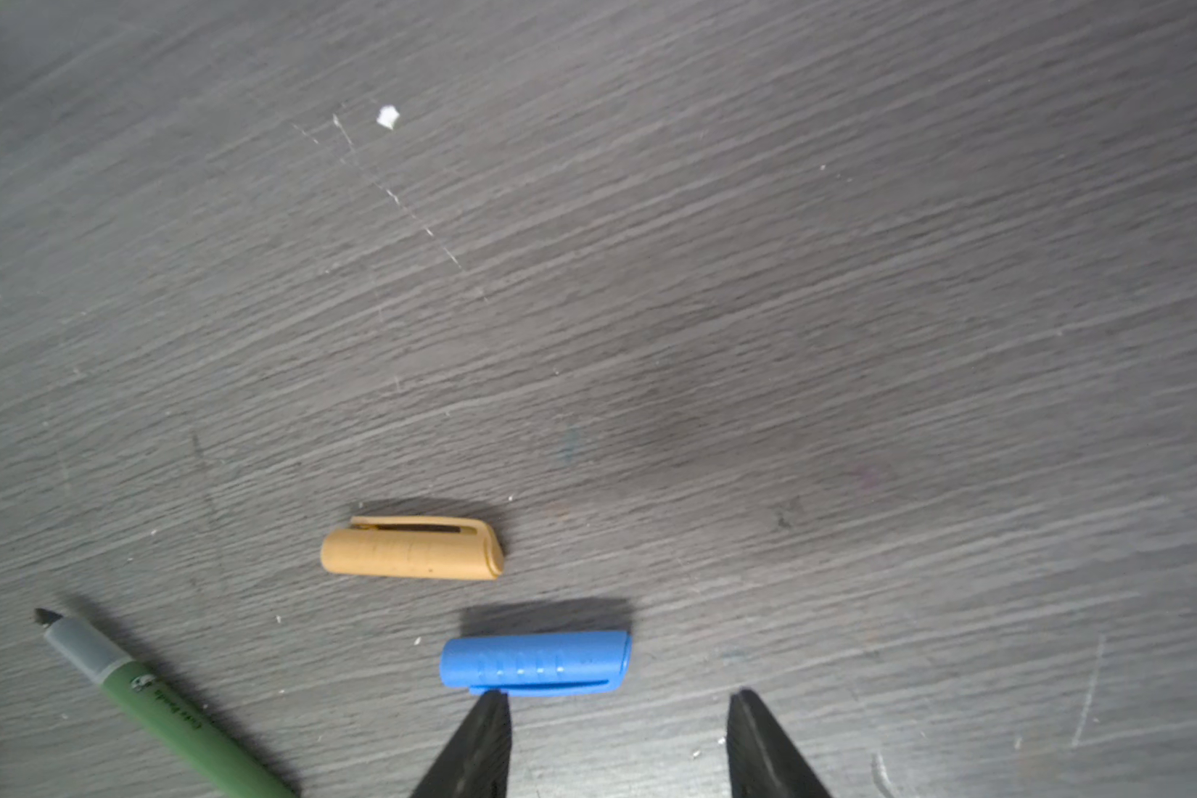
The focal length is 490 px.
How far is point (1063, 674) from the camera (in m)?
0.13
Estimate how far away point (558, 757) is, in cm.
15.3
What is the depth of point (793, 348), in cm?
14.2
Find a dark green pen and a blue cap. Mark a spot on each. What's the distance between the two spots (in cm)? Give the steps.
Dark green pen: at (117, 673), depth ≈ 17.3 cm
Blue cap: at (553, 664), depth ≈ 14.1 cm
Gap in the image plane ≈ 16.0 cm
Depth gap = 17.3 − 14.1 = 3.2 cm
Total distance = √(gap in the image plane² + depth gap²) = √(16.0² + 3.2²) = 16.3 cm
